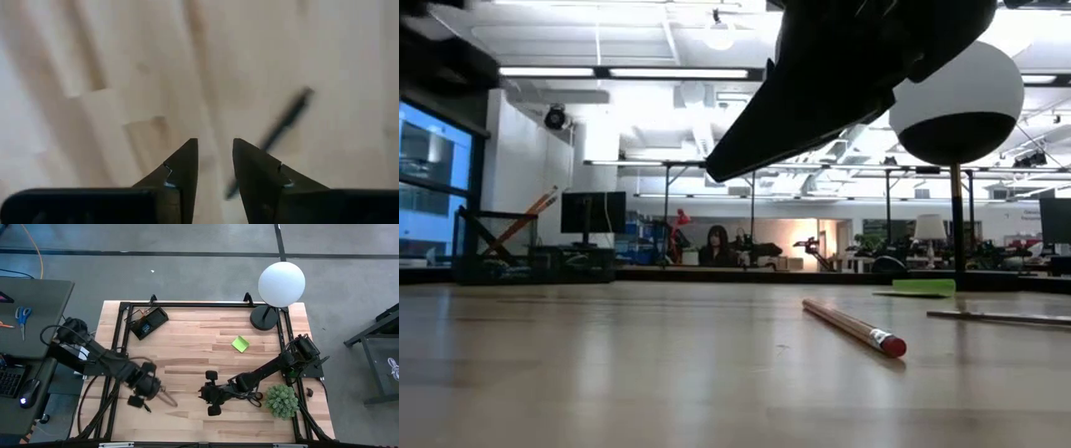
For the fingertips to be even with the black pen located at x=281, y=126, the arm must advance 0.11 m.
The side offset from the fingertips to the black pen located at x=281, y=126 works out to 0.08 m right.
